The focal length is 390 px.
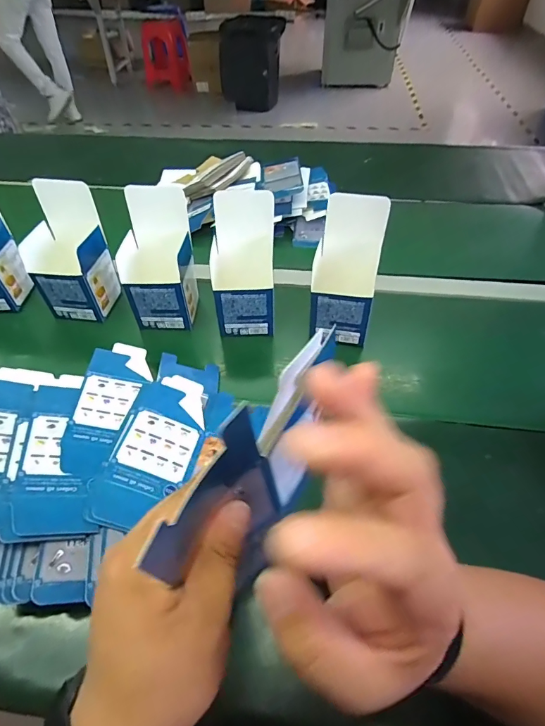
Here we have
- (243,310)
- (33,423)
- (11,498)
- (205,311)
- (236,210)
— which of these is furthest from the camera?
(205,311)

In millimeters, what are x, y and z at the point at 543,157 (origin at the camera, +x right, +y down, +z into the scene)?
(637, -483, 926)

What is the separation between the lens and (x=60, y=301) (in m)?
0.592

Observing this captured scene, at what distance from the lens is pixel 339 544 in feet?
0.381

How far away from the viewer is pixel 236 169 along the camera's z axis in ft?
2.734

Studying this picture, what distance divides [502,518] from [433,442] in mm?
108

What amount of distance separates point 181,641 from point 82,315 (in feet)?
1.773

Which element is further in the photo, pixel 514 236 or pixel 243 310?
pixel 514 236

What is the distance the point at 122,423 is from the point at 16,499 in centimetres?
11.7

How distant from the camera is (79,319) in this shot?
625 millimetres

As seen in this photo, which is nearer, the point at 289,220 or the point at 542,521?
the point at 542,521

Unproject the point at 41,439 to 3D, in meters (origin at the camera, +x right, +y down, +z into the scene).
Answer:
(-0.235, 0.078, 0.401)

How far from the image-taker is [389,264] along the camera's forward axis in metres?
0.900

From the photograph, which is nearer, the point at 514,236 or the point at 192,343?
the point at 192,343

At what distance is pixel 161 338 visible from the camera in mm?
628

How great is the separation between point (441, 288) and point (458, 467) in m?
0.453

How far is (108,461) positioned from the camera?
406mm

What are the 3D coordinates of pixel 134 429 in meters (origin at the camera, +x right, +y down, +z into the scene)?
(-0.151, 0.073, 0.430)

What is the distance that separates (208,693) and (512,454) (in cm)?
40.3

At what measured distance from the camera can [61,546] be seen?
1.187 feet

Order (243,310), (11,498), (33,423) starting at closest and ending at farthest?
1. (11,498)
2. (33,423)
3. (243,310)

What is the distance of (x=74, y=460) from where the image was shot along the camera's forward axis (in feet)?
1.316

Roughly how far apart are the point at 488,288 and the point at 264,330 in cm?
44.9
